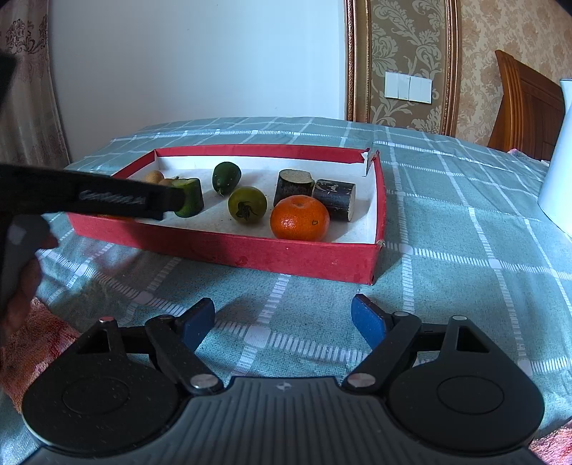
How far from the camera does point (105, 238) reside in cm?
22.5

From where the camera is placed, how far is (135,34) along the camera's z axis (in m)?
0.677

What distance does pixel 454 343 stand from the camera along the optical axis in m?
0.066

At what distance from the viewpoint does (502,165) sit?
1.322 ft

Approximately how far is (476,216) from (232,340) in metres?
0.283

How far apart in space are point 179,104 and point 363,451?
106.1 centimetres

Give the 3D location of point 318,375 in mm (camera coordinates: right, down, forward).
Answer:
(19, 72, 128)

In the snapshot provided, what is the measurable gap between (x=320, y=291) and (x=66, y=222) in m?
0.338

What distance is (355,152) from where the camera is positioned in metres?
0.308

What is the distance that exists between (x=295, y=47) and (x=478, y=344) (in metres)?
0.955

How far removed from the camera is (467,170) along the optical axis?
36.0 centimetres

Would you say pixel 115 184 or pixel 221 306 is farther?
pixel 221 306

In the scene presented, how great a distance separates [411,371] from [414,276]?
14.3 cm

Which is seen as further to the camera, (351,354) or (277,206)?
(277,206)

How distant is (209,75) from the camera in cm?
79.6

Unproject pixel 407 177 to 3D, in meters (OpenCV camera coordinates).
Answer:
(0.167, -0.082, 0.326)

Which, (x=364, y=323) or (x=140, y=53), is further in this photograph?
(x=140, y=53)

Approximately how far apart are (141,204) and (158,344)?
0.303 feet

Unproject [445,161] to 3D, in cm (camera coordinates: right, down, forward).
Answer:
(27.5, -13.0, 38.1)

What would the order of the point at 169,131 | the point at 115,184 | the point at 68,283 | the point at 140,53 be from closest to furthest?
the point at 115,184 → the point at 68,283 → the point at 169,131 → the point at 140,53

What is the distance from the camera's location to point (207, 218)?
256 millimetres

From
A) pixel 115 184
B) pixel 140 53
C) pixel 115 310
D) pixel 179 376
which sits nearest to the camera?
pixel 179 376

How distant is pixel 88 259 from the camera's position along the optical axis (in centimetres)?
20.9
